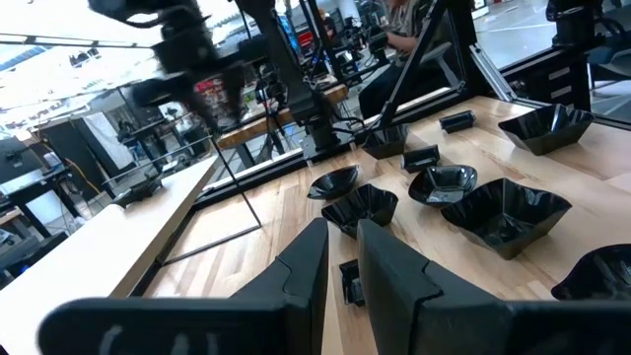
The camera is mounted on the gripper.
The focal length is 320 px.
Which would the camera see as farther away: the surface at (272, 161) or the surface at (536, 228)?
the surface at (272, 161)

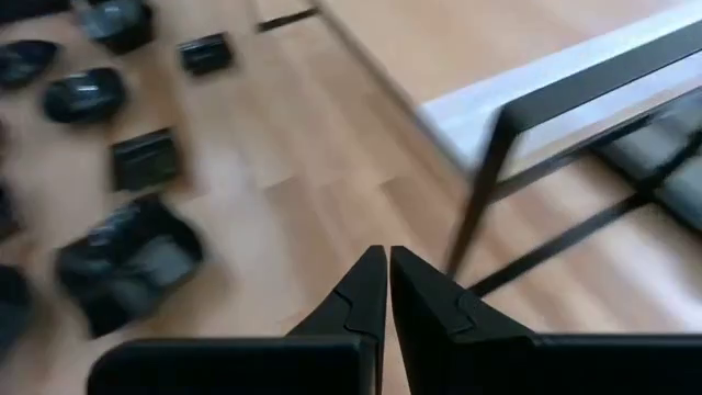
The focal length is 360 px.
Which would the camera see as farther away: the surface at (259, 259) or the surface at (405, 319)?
the surface at (259, 259)

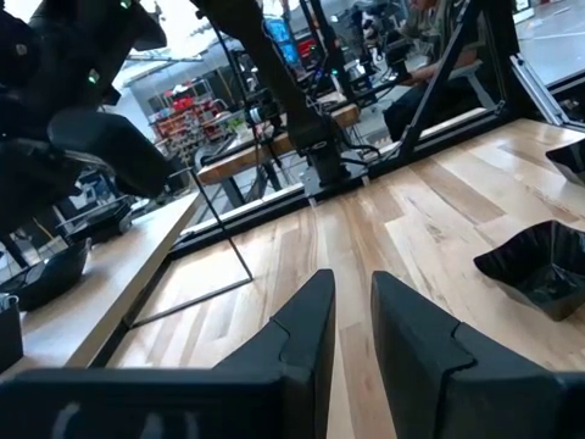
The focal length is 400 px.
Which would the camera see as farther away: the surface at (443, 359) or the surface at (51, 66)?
the surface at (51, 66)

